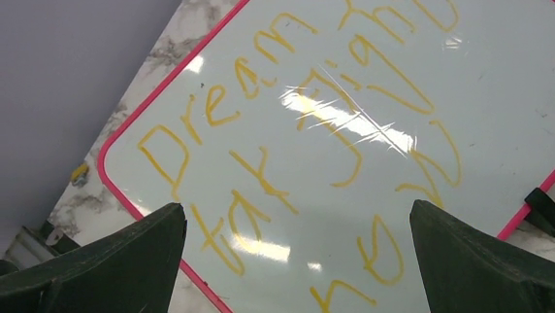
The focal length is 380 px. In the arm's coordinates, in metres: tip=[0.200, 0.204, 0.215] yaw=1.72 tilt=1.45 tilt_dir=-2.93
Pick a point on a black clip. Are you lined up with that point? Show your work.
Black clip: at (546, 217)
Where the gripper would land, going straight down: (413, 293)
Error right in the image: about 0.095 m
Error up in the image: about 0.041 m
Image right, in the arm's axes = (cos(yaw), sin(yaw)) = (cos(1.72), sin(1.72)) = (-0.149, 0.989)
Image up, in the arm's axes = (-sin(yaw), cos(yaw)) = (-0.989, -0.149)
Move = error right * image right + error up * image up = 0.095 * (-0.149, 0.989) + 0.041 * (-0.989, -0.149) = (-0.055, 0.088) m
Goal = tip + move = (0.200, 0.204) + (-0.055, 0.088) = (0.145, 0.292) m
Length of the move = sqrt((-0.055)^2 + 0.088^2) = 0.104 m
Lined up (within 0.02 m)? 0.104 >= 0.02, so no
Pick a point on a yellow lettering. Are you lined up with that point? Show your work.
Yellow lettering: at (176, 183)
Where the gripper would land, going straight down: (413, 293)
Error right in the image: about -0.149 m
Error up in the image: about 0.083 m
Image right, in the arm's axes = (cos(yaw), sin(yaw)) = (cos(1.72), sin(1.72)) = (-0.149, 0.989)
Image up, in the arm's axes = (-sin(yaw), cos(yaw)) = (-0.989, -0.149)
Move = error right * image right + error up * image up = -0.149 * (-0.149, 0.989) + 0.083 * (-0.989, -0.149) = (-0.060, -0.160) m
Goal = tip + move = (0.200, 0.204) + (-0.060, -0.160) = (0.140, 0.044) m
Length of the move = sqrt((-0.060)^2 + (-0.160)^2) = 0.171 m
Lined up (within 0.02 m)? 0.171 >= 0.02, so no
